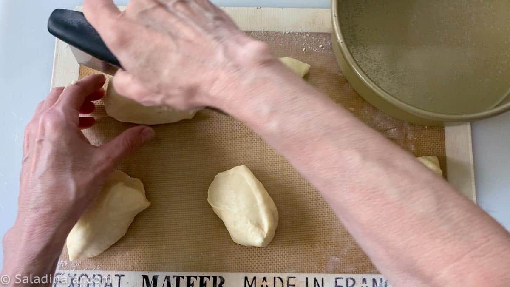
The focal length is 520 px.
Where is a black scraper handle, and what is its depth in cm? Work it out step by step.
Location: (79, 34)
Opposite edges: (51, 13), (121, 66)
Span in pixels = √((121 - 51)² + (66 - 13)²) = 88 px
Actual span ≈ 7.3 cm
Distance from the camera = focal length × actual span / span in pixels = 520 × 7.3 / 88 = 43.1 cm
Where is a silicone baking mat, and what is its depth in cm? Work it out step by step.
Location: (229, 148)
Opposite edges: (64, 249), (434, 126)
Span in pixels = √((434 - 64)² + (249 - 126)²) = 390 px
Actual span ≈ 39.3 cm
Distance from the camera = focal length × actual span / span in pixels = 520 × 39.3 / 390 = 52.4 cm
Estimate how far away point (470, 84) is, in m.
0.532
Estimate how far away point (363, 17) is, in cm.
54.3
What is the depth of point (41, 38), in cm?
57.7
